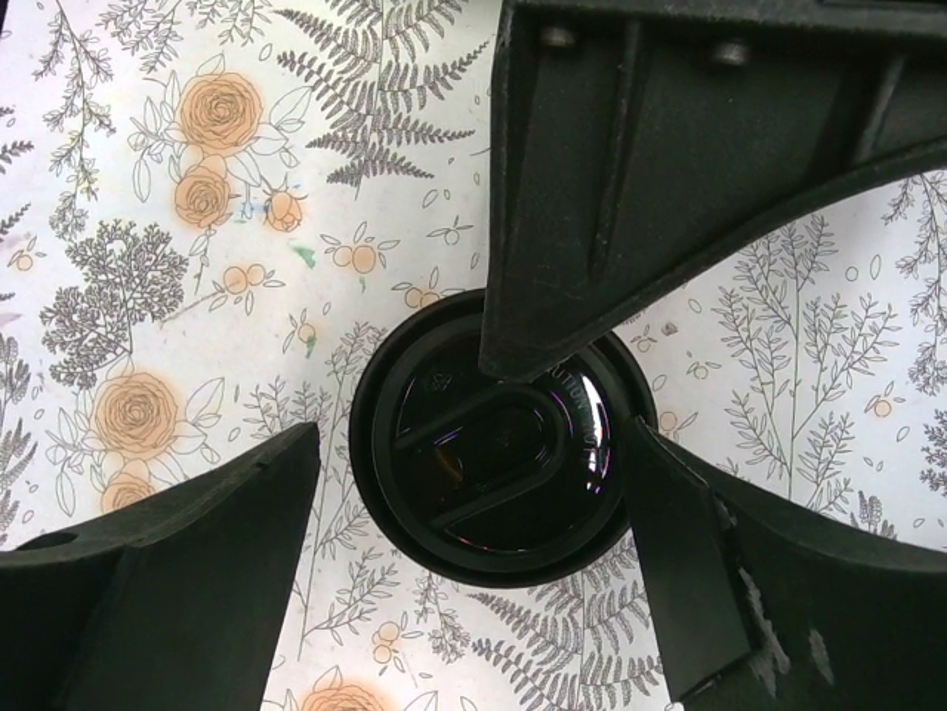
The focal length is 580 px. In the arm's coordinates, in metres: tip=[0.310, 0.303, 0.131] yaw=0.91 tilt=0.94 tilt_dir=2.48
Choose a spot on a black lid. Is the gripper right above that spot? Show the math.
Black lid: at (489, 477)
Going straight down, the gripper lands at: (469, 434)
Gap right in the picture ≈ 0.006 m
Gap up in the picture ≈ -0.012 m
Picture right, in the arm's axes = (cos(yaw), sin(yaw)) = (cos(0.91), sin(0.91)) = (0.614, 0.790)
Picture up, in the arm's axes = (-sin(yaw), cos(yaw)) = (-0.790, 0.614)
Move = gap right * picture right + gap up * picture up = 0.006 * (0.614, 0.790) + (-0.012) * (-0.790, 0.614) = (0.013, -0.003) m
Goal = tip + move = (0.310, 0.303) + (0.013, -0.003) = (0.323, 0.300) m
Length of the move = sqrt(0.013^2 + (-0.003)^2) = 0.013 m
Lined up (within 0.02 m)? 0.013 < 0.02, so yes
